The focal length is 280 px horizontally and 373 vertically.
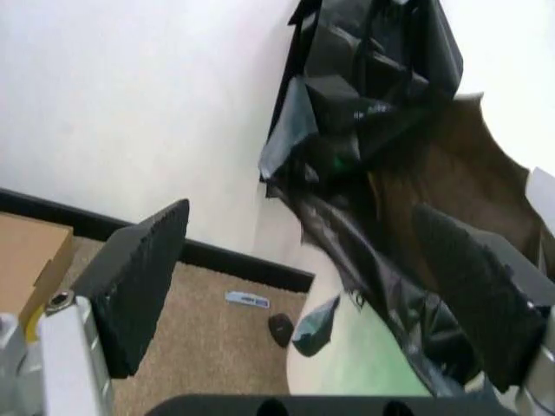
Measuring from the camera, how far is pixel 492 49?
575mm

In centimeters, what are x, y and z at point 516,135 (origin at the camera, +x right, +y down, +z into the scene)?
(56.0, -13.3, 65.8)

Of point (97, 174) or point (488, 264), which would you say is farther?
point (97, 174)

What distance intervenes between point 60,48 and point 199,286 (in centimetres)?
42.6

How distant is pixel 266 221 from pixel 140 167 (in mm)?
286

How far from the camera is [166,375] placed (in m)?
0.490

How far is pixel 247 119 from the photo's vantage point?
0.566 metres

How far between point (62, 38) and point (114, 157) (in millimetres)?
169

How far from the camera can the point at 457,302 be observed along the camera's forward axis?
98 millimetres

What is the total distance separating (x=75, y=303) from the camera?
6.8 centimetres

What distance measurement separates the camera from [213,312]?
2.017ft

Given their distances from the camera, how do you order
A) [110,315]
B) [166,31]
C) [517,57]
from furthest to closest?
[517,57]
[166,31]
[110,315]

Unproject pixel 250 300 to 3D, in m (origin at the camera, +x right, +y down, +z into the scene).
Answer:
(-0.065, 0.160, 0.674)

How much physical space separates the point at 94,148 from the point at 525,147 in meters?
0.961

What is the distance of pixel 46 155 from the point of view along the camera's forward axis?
1.780 ft

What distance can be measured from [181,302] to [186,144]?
0.251m

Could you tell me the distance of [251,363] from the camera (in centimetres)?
56.4

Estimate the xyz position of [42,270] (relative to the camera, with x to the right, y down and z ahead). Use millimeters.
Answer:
(-384, 73, 456)

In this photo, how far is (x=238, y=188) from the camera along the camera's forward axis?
0.624 metres

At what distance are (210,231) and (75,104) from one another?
0.320 metres

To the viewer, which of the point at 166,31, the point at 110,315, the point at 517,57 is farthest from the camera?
the point at 517,57

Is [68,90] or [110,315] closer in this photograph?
[110,315]
